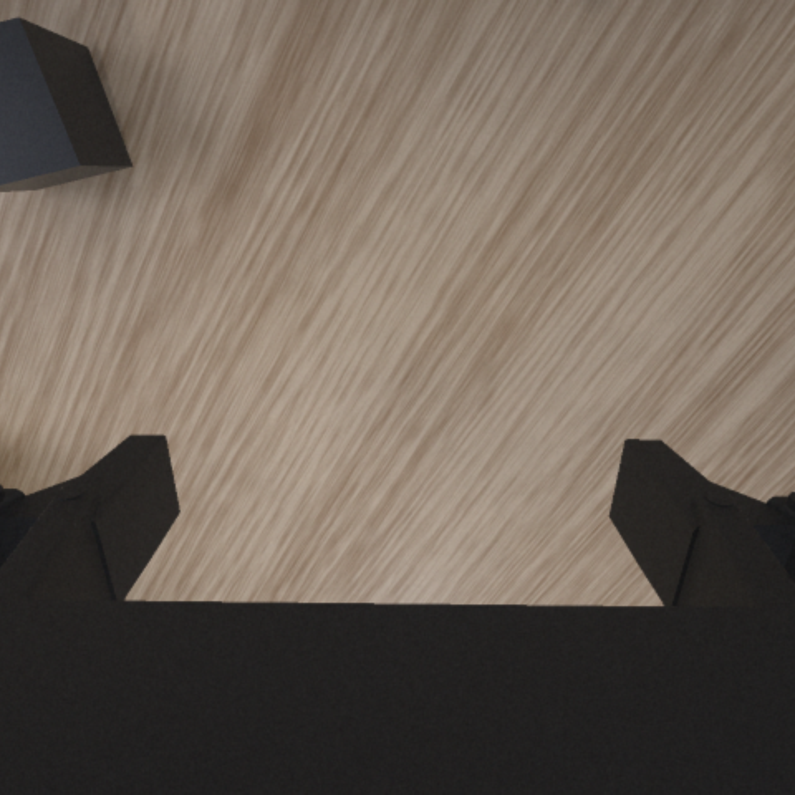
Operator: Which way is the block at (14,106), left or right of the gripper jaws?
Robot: Left
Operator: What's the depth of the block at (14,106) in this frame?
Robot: 4.6 in
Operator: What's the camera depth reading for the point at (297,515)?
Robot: 7.7 in
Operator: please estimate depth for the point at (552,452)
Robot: 7.4 in
